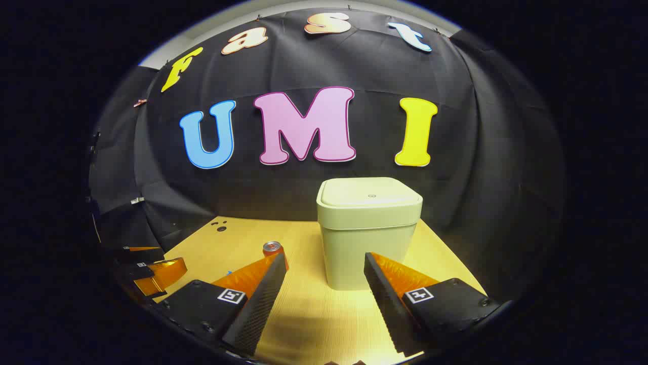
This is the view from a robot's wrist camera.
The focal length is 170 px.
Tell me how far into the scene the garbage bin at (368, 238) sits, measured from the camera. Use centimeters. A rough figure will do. 25
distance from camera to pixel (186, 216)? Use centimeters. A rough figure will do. 72
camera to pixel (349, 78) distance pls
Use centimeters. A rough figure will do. 43
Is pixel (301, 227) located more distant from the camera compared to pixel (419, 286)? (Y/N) Y
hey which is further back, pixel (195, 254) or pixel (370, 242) pixel (195, 254)
